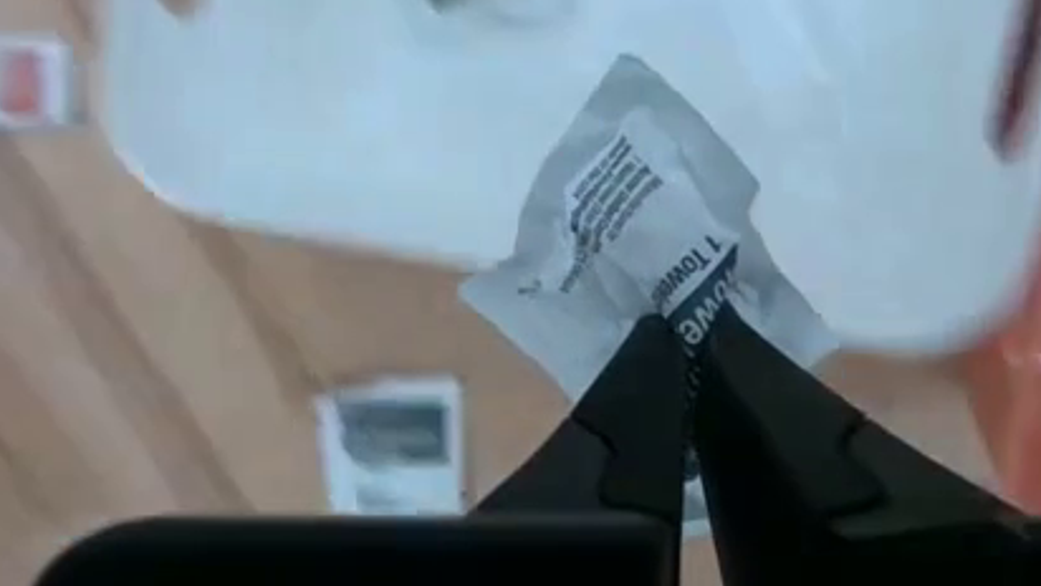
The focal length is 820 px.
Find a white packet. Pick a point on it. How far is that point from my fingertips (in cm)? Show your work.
Where the fingertips would meet: at (681, 341), depth: about 10.9 cm
White packet: at (637, 228), depth: about 10.6 cm
Forward = object depth - fingertip depth = 10.6 - 10.9 = -0.3 cm
Right of the fingertips: about -0.6 cm
Down from the fingertips: about -1.5 cm
Straight-line distance = sqrt(forward^2 + right^2 + down^2) = sqrt((-0.3)^2 + (-0.6)^2 + (-1.5)^2) = 1.6 cm
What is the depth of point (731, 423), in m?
0.080
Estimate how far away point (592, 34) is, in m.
0.233
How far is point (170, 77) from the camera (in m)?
0.189
